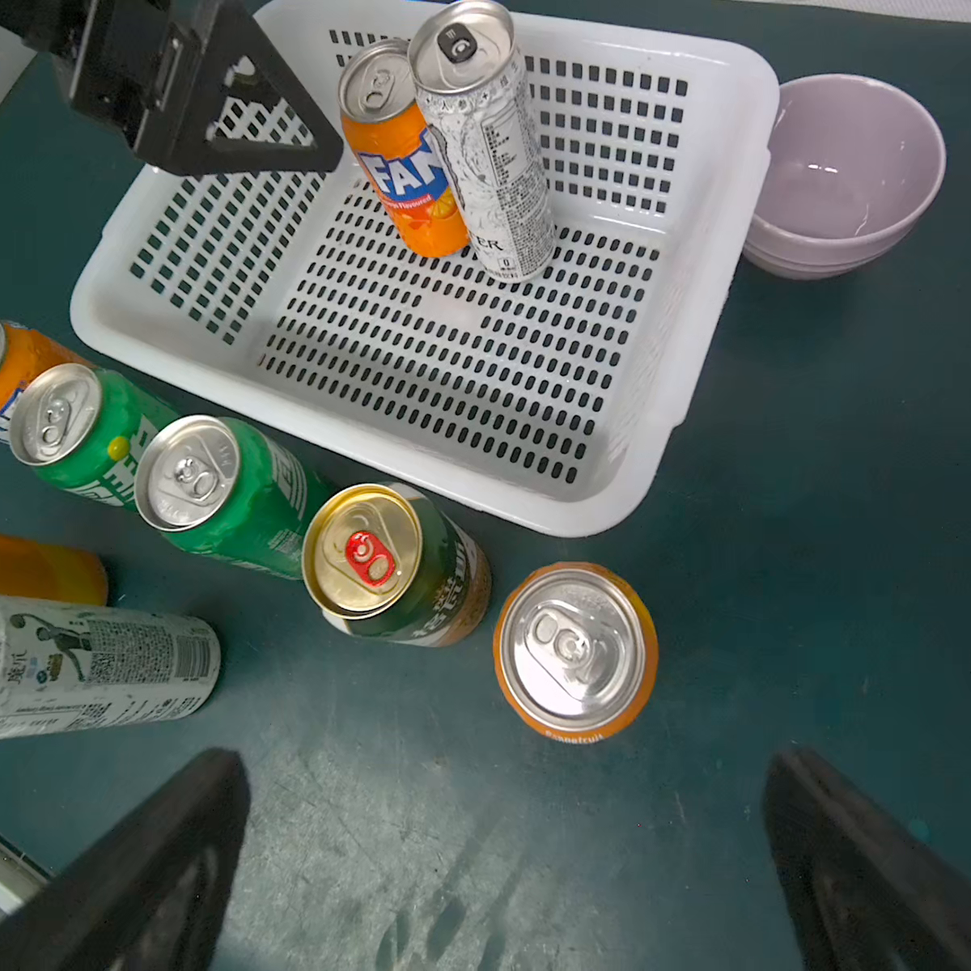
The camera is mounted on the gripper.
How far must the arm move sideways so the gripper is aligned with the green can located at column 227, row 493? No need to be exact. Left: 5 inches.
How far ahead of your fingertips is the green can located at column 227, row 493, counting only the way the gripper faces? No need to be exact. Around 6 inches.
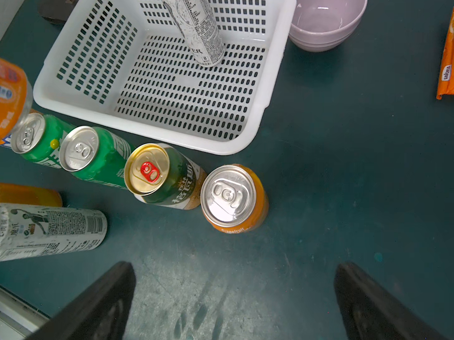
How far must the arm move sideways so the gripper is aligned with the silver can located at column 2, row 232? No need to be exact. Left: 9 inches.
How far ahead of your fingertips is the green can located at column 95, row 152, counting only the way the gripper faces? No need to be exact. Around 6 inches.
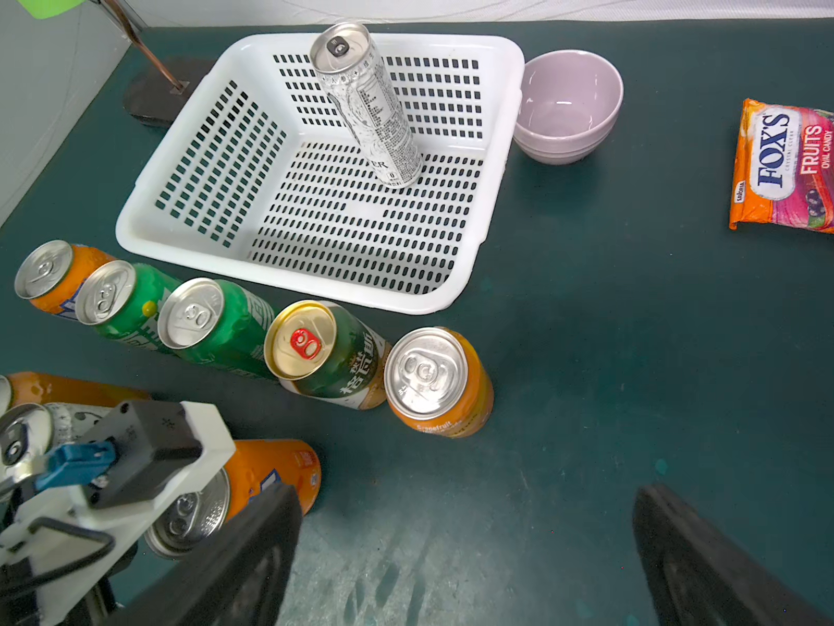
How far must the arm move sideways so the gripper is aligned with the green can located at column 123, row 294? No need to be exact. Left: 11 inches.
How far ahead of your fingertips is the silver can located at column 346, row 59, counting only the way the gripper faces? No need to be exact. Around 11 inches.
